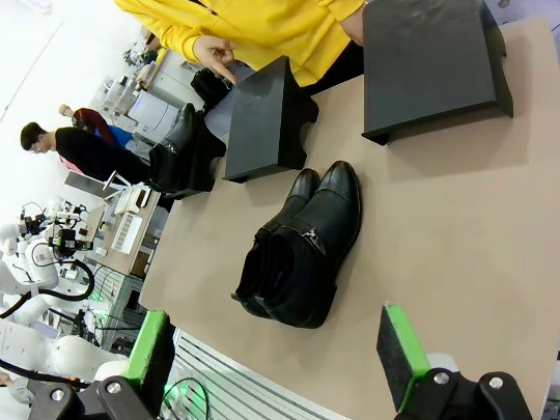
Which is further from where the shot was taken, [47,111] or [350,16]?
[47,111]

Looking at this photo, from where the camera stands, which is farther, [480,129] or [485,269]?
[480,129]

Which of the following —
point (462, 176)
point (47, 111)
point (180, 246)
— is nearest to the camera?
point (462, 176)

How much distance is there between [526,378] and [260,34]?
840mm

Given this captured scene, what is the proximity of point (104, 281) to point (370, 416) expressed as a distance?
242.0cm

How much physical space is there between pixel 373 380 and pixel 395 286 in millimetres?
122

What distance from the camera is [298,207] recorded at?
2.013ft

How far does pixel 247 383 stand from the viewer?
818 millimetres

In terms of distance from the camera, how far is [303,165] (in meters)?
0.749

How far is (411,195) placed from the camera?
1.651 ft

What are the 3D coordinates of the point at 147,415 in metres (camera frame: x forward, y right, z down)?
(0.079, -0.032, 0.051)

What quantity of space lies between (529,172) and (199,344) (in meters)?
0.953

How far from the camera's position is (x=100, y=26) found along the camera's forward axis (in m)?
3.821

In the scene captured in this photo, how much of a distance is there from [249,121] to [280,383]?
1.790ft

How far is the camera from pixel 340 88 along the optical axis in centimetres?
75.5

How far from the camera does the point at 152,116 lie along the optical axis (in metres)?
4.166

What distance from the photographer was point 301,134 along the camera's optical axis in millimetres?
792

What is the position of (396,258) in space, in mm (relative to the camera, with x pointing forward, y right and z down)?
(480, 155, 64)

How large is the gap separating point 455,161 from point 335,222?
0.629ft

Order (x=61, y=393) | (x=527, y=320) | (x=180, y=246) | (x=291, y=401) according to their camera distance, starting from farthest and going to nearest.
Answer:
(x=180, y=246)
(x=291, y=401)
(x=527, y=320)
(x=61, y=393)

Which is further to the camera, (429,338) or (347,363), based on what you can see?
(347,363)

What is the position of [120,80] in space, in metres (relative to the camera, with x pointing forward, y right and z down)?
(4.113, -1.924, -1.591)

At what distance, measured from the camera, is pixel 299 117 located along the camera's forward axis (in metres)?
0.750
